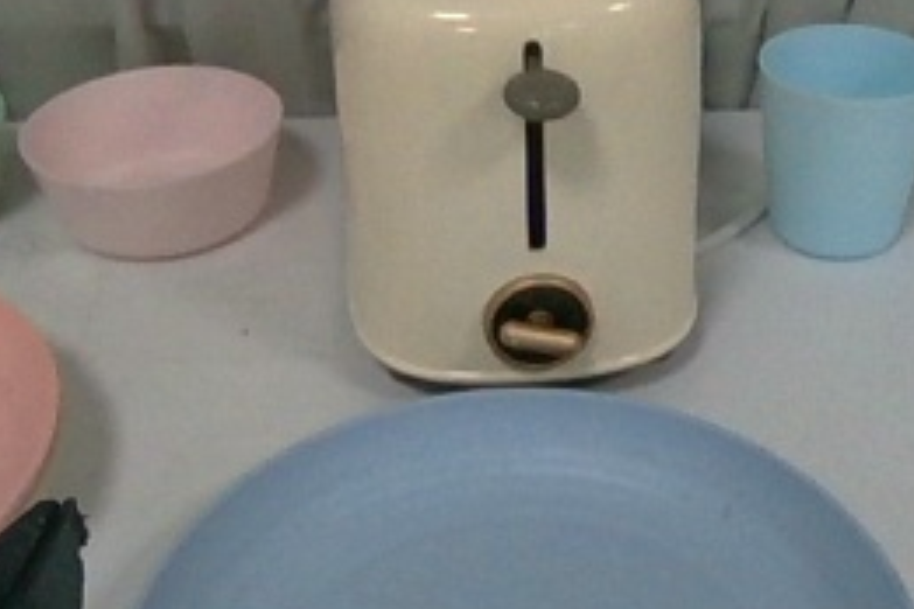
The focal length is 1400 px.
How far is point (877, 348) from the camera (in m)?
0.55
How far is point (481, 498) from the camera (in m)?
0.46
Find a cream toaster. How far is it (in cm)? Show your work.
Position in the image: (516, 82)
Opposite edges: (337, 105), (698, 105)
Apparent size = 698 − 337 = 361 px
Physical size ≈ 12.4 cm
Distance from the camera = focal length × physical size / apparent size = 1400 × 12.4 / 361 = 48.1 cm
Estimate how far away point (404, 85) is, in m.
0.46
